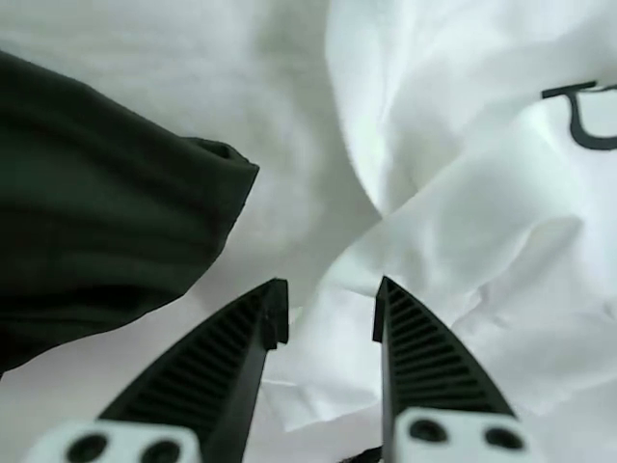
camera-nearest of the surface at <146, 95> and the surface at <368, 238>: The surface at <146, 95>.
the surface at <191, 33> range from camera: 11.4 cm.
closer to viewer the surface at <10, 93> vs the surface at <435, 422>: The surface at <435, 422>.
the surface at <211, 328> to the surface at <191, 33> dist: 7.6 cm.
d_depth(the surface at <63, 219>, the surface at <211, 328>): 2.3 cm.
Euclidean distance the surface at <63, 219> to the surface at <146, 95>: 4.4 cm.
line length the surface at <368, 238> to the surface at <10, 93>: 11.0 cm.
